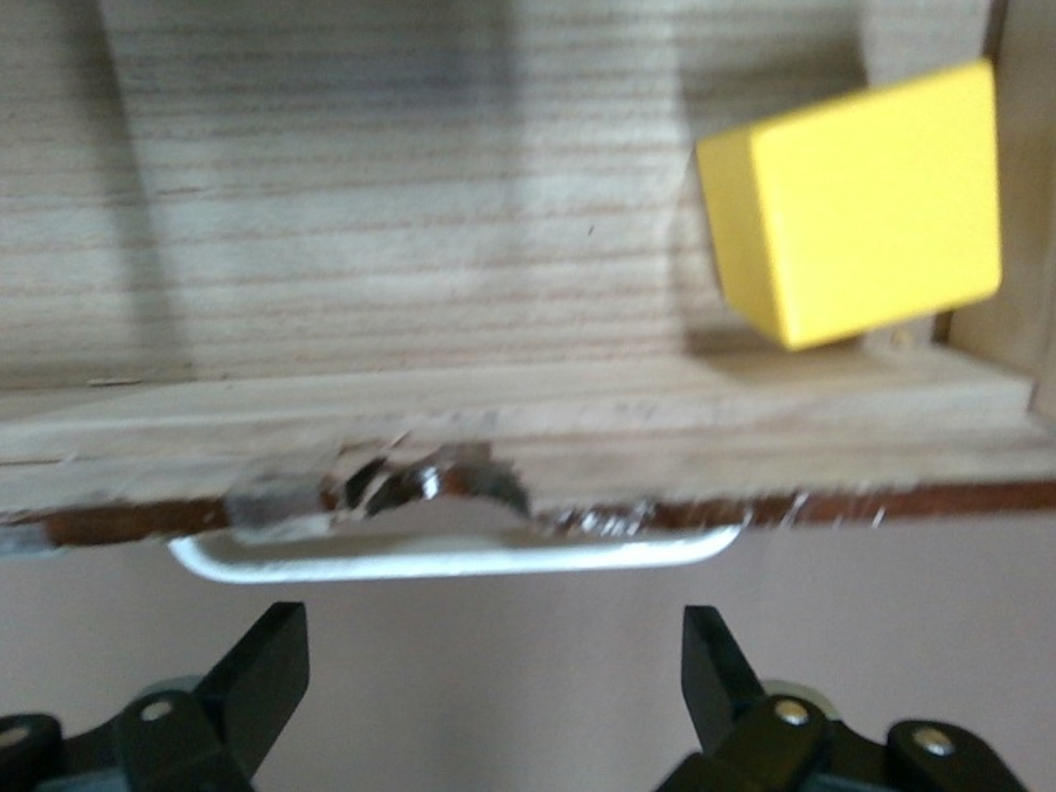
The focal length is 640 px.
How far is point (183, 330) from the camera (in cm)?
18.8
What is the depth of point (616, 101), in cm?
17.2
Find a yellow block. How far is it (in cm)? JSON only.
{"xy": [852, 205], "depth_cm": 13.4}
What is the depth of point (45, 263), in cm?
18.1
